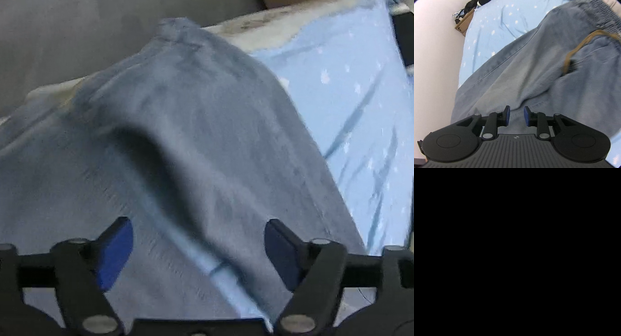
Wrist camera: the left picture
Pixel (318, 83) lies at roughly 51 cm from the camera.
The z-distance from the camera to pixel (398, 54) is 109 cm.
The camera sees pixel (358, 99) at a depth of 65 cm.
